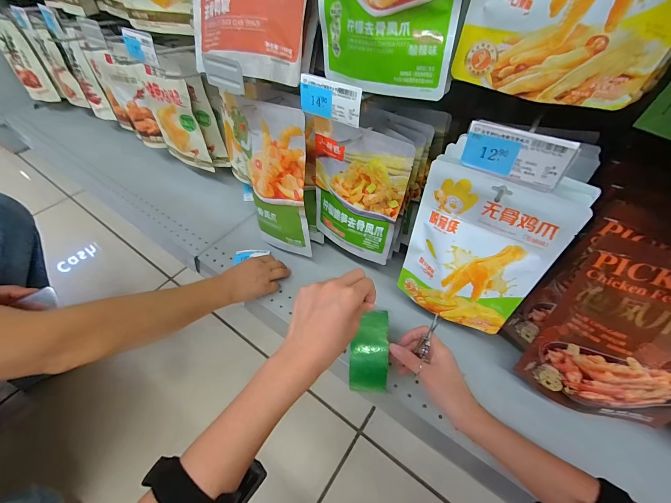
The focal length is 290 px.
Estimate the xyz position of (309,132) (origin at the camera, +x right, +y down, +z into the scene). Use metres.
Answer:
(-0.045, -0.203, 0.501)

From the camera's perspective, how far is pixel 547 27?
0.836ft

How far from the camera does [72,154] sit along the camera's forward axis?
989mm

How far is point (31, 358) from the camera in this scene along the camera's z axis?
11.84 inches

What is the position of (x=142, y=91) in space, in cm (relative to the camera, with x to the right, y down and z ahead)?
(-49.1, -40.6, 74.5)

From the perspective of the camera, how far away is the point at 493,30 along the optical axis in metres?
0.281

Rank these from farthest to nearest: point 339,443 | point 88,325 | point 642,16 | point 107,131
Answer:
point 107,131 → point 339,443 → point 88,325 → point 642,16

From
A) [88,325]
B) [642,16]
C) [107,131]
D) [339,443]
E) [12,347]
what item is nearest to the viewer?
[642,16]

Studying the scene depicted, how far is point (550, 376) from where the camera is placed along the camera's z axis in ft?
1.320

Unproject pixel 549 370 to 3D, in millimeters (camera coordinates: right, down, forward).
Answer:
(293, 163, 401)

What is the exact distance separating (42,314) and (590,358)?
616 millimetres

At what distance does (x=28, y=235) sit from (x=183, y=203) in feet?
1.151

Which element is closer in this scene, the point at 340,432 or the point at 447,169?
the point at 447,169

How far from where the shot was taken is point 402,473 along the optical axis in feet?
1.656

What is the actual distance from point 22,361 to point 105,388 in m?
0.341

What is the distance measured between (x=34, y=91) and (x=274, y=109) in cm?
134.3

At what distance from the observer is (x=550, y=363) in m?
0.397

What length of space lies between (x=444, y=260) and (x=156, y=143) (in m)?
0.872

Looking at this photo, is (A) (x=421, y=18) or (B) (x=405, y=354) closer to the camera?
(A) (x=421, y=18)

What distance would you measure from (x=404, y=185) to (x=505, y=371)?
351mm

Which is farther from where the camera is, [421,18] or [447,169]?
[447,169]

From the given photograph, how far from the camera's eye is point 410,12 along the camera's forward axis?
293mm

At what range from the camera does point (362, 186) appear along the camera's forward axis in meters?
0.465
